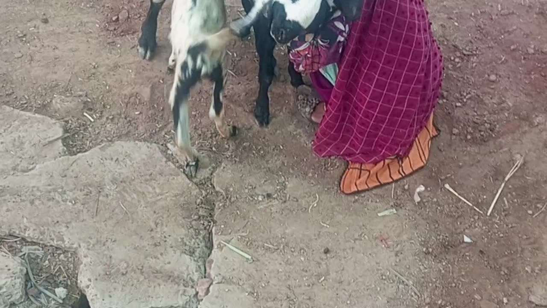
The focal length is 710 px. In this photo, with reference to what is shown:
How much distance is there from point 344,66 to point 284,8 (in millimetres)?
560

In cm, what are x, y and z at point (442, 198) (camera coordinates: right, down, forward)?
(71, 19, 299)

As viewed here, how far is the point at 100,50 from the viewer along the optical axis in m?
3.42

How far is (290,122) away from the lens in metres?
3.20

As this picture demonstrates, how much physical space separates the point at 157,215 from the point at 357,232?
80 centimetres

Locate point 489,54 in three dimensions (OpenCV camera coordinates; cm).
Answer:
(105, -48, 346)

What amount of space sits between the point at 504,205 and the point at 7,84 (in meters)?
2.26

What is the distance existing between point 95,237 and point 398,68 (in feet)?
4.33

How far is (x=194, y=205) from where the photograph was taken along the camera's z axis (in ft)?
9.45

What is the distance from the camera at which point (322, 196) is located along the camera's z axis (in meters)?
2.97

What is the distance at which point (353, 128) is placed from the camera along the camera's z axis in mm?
2889

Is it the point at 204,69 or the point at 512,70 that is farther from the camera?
the point at 512,70

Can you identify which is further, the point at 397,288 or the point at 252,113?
the point at 252,113

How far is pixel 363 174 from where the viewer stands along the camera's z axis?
2998 millimetres

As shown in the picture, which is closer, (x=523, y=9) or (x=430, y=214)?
(x=430, y=214)

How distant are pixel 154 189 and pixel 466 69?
1585 millimetres

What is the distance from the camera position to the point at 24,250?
2711 millimetres

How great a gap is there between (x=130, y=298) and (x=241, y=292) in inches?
15.8

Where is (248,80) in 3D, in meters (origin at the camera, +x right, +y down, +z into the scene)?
(-0.12, -0.34, 3.32)

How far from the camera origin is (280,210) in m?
2.90

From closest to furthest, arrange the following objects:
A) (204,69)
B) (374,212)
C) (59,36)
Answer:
1. (204,69)
2. (374,212)
3. (59,36)

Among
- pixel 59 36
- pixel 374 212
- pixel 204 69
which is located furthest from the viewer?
pixel 59 36

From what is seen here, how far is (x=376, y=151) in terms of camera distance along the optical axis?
2.95 meters
